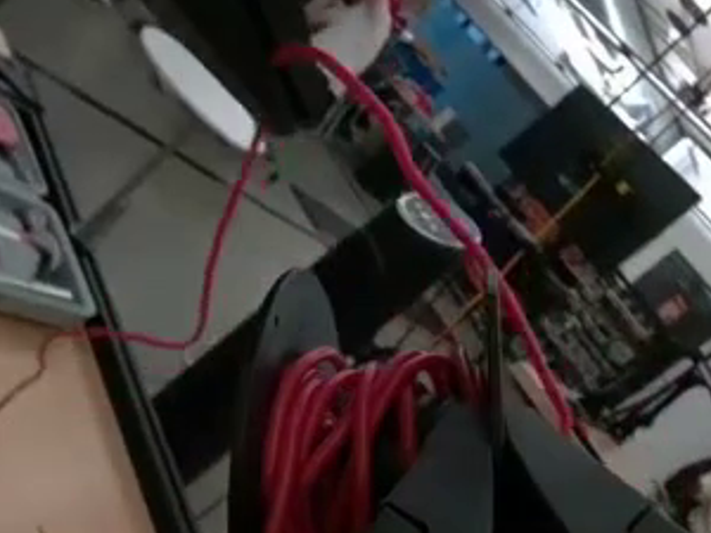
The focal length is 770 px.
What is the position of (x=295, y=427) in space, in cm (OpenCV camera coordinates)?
(-0.9, 2.5, 12.0)

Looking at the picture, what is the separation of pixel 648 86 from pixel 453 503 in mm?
4968

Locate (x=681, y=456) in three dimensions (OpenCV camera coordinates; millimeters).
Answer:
(1408, 818, 3170)

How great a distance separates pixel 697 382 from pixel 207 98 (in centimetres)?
233.7

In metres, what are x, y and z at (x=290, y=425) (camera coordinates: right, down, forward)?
(-0.010, 0.025, 0.121)

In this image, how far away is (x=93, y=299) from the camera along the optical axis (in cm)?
61.0

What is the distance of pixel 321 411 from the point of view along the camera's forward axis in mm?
123

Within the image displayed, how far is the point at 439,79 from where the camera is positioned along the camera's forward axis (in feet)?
15.911

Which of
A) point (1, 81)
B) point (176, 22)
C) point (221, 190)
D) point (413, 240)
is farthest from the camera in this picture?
point (221, 190)

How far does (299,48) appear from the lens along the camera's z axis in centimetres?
17.0

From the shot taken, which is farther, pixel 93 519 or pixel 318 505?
pixel 93 519

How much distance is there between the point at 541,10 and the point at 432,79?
78.1 centimetres

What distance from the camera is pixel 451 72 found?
15.860 ft

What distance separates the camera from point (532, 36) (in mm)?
4730

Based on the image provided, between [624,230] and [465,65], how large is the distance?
8.415 feet

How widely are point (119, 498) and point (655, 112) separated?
465.7 cm

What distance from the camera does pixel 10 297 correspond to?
21.10 inches

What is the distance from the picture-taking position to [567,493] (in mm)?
73

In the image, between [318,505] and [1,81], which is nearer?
[318,505]

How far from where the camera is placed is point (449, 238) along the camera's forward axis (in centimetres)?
104.1

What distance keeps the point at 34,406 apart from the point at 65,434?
0.027m

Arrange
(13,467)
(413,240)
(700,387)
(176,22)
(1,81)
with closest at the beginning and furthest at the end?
(176,22) < (13,467) < (1,81) < (413,240) < (700,387)

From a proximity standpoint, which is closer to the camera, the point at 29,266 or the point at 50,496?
the point at 50,496
